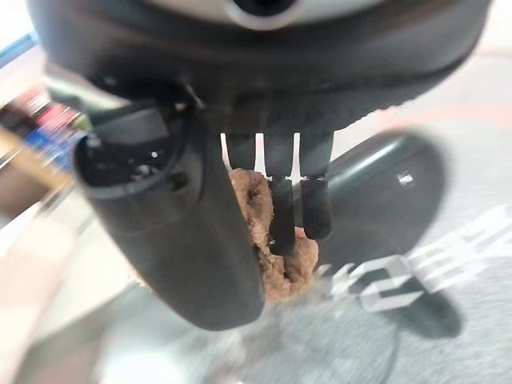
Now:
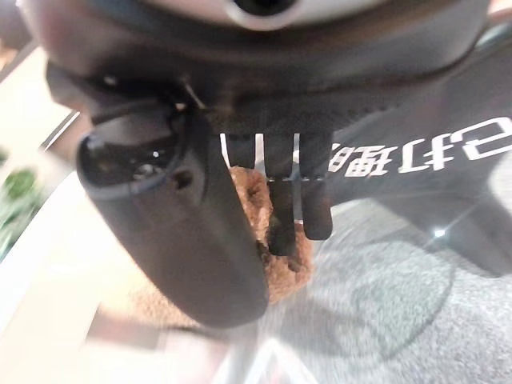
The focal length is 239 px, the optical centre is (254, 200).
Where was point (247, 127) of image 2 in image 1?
on the gripper
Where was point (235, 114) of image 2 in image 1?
on the gripper
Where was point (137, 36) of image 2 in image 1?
on the gripper
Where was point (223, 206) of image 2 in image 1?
on the gripper
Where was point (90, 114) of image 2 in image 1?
on the gripper
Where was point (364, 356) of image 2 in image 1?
out of view
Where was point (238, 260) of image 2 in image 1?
on the gripper
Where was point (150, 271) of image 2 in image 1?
on the gripper
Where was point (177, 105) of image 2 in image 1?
on the gripper
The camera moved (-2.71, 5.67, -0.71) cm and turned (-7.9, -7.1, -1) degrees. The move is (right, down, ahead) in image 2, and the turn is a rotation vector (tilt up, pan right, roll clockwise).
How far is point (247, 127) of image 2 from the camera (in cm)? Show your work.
In image 1: it moves with the camera, so can't triangulate
Depth ≈ 6.7 cm
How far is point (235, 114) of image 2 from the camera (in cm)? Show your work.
In image 1: it moves with the camera, so can't triangulate
Depth ≈ 5.9 cm
